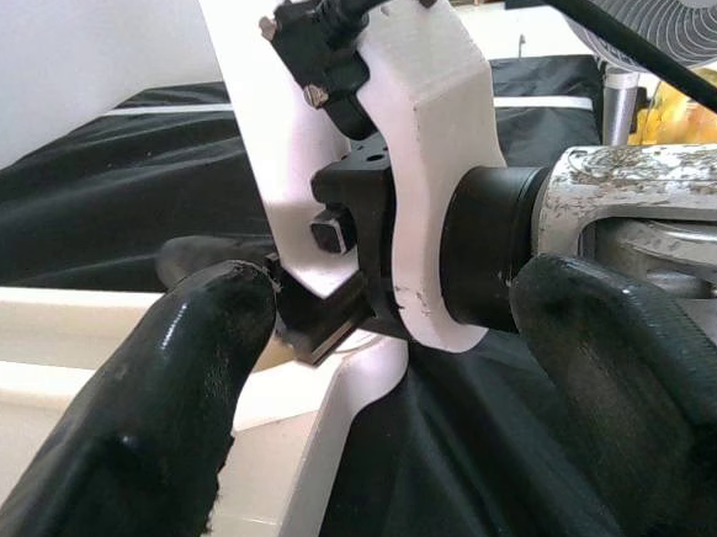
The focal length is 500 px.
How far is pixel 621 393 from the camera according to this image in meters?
0.068

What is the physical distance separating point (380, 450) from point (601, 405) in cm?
19.4

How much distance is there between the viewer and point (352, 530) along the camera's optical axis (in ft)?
0.718

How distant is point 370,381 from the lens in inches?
10.08

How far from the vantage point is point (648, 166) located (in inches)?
4.21

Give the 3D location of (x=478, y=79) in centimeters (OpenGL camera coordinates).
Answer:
(3.0, 4.8, -12.5)

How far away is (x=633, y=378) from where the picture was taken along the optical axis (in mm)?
66

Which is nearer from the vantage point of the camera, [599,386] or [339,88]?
[599,386]

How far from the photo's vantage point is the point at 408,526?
0.710ft

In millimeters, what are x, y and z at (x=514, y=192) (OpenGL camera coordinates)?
(37, 18, -118)

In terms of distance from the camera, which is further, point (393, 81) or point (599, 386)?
point (393, 81)

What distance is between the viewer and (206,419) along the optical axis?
0.068 metres

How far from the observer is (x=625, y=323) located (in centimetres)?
6.8

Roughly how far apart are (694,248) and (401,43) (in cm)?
7.1

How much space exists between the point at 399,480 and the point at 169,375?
0.645 ft

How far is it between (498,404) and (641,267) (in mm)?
170

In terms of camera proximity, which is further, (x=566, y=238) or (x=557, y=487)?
(x=557, y=487)
